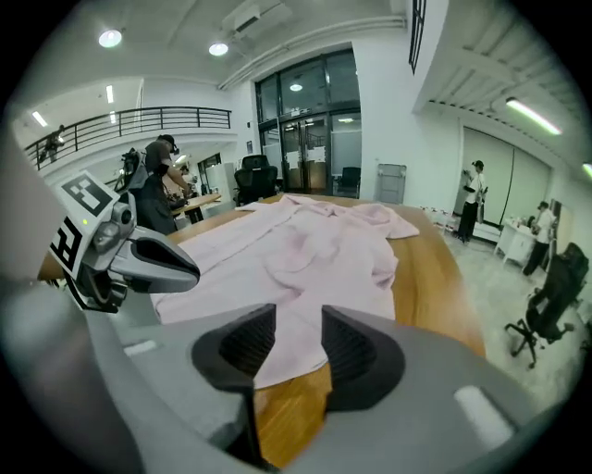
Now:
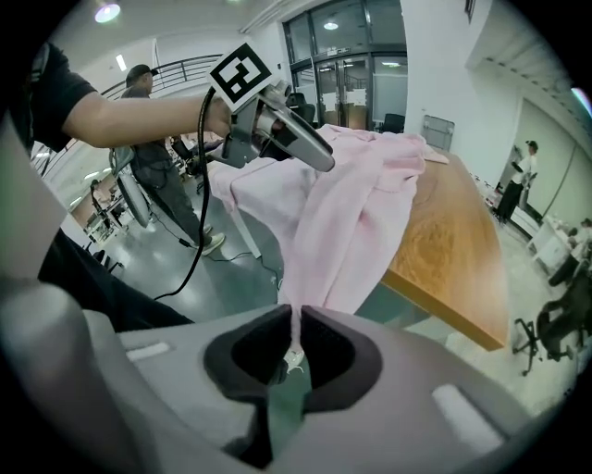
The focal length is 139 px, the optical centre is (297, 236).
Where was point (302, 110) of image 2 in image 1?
[266, 171]
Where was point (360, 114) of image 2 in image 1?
[320, 170]
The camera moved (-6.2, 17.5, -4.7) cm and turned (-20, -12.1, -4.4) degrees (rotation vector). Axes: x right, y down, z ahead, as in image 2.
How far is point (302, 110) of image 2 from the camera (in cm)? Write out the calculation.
Match in image 1: (266, 171)
Lens distortion: too large to triangulate
Depth by eye ≈ 127.6 cm
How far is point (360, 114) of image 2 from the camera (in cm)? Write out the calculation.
Match in image 1: (320, 170)
Lens distortion: too large to triangulate
Depth by eye ≈ 284.4 cm
